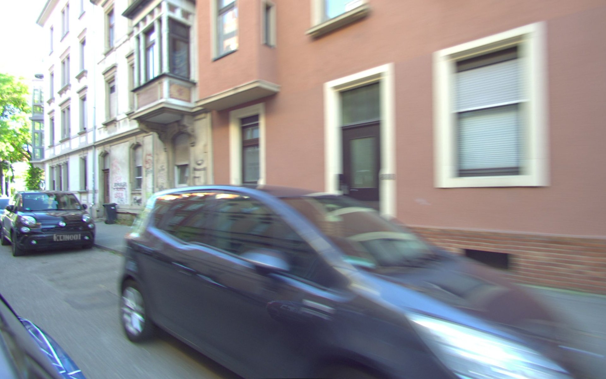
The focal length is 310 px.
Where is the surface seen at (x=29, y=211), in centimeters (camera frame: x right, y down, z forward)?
(-700, 59, 819)

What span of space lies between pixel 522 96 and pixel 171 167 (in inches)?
403

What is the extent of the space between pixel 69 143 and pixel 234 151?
16902 millimetres

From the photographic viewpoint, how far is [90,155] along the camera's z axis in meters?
17.3

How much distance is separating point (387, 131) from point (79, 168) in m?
19.3

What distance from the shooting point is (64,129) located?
2126cm

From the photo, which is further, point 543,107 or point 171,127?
point 171,127

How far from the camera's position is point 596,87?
403cm

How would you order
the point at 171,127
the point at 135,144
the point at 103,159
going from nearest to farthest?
the point at 171,127
the point at 135,144
the point at 103,159

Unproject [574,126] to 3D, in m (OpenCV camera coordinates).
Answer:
(3.68, -0.80, 4.20)

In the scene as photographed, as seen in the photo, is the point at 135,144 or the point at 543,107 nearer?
the point at 543,107

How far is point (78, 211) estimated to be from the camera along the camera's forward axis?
885 cm

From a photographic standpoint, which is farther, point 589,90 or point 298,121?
point 298,121

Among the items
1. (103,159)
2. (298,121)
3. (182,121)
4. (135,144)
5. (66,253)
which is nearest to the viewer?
(298,121)

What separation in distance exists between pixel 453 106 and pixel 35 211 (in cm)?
1014

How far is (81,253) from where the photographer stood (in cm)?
849

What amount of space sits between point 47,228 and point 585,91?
35.5 feet

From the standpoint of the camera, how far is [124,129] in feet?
46.6

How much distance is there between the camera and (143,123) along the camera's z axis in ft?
35.2

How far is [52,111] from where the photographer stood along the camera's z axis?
22.8m

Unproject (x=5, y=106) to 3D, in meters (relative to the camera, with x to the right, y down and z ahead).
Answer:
(-43.32, -11.81, 46.67)

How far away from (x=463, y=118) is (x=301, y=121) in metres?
3.37

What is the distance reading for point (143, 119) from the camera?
34.6 feet
